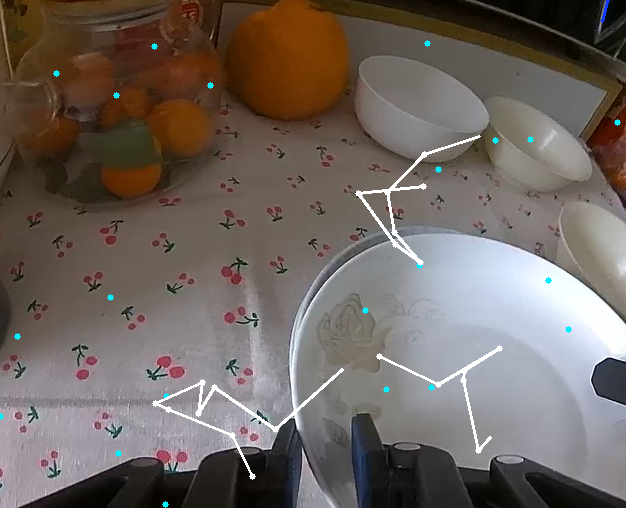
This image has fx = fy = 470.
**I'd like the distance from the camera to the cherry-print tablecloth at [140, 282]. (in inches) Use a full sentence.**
The cherry-print tablecloth at [140, 282] lies at roughly 9.3 inches from the camera.

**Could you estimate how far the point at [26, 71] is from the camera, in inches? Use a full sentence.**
The camera sees the point at [26, 71] at a depth of 8.4 inches.

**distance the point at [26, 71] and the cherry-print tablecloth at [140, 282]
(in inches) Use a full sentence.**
Between the point at [26, 71] and the cherry-print tablecloth at [140, 282], the distance is 5.5 inches.

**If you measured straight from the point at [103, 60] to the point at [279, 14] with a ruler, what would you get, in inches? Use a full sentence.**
The vector from the point at [103, 60] to the point at [279, 14] has a length of 5.7 inches.

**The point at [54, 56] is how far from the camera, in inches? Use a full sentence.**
Along the camera's viewing axis, the point at [54, 56] is 8.2 inches out.

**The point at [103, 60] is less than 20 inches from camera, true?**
yes

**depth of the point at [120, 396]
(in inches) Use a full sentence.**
The range from the camera to the point at [120, 396] is 7.7 inches.

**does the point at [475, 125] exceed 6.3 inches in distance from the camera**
yes

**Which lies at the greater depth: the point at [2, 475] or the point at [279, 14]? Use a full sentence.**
Ranking the point at [2, 475] and the point at [279, 14] by depth, the farther comes out as the point at [279, 14].

